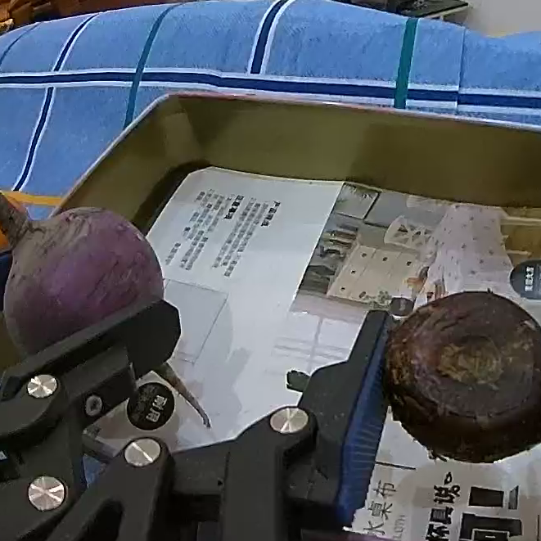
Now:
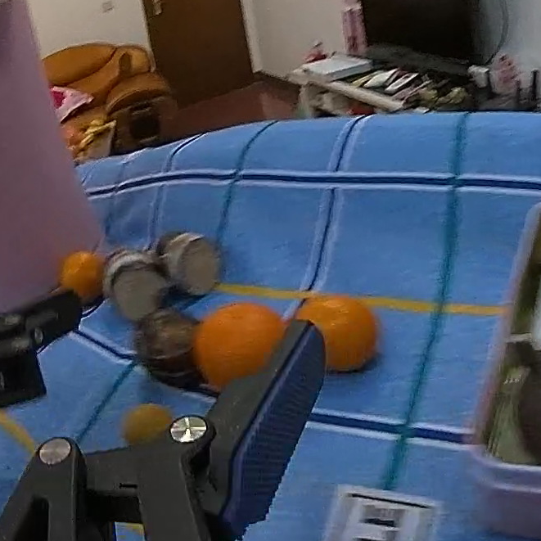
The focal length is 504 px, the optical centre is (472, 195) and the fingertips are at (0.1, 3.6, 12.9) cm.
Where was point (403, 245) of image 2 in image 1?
[86, 144]
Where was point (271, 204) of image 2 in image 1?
[9, 106]
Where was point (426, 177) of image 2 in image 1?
[118, 72]
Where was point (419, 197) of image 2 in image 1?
[108, 94]
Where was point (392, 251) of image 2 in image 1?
[77, 150]
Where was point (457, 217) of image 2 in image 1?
[132, 113]
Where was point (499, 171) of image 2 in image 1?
[178, 63]
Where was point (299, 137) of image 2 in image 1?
[44, 37]
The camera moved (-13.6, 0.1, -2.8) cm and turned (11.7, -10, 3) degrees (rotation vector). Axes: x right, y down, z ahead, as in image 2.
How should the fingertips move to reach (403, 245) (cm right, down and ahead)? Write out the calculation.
In image 1: (86, 144)
Lens distortion: too large to triangulate
Depth ≈ 28.6 cm
Right of the camera = (x − centre x) × depth / focal length = (403 − 472) × 28.6 / 504 = -3.9 cm
Down from the camera = (y − centre y) × depth / focal length = (245 − 195) × 28.6 / 504 = 2.8 cm
Offset = (right, down, depth) − fingertips = (-3.9, 2.8, 28.6) − (0.1, 3.6, 12.9) = (-4.0, -0.8, 15.7) cm
Between the fingers? no
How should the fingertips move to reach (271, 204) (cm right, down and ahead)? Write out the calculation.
In image 1: (9, 106)
Lens distortion: too large to triangulate
Depth ≈ 30.9 cm
Right of the camera ≈ -13.0 cm
Down from the camera ≈ 0.6 cm
Offset = (right, down, depth) − fingertips = (-13.0, 0.6, 30.9) − (0.1, 3.6, 12.9) = (-13.1, -3.0, 18.0) cm
Between the fingers? no
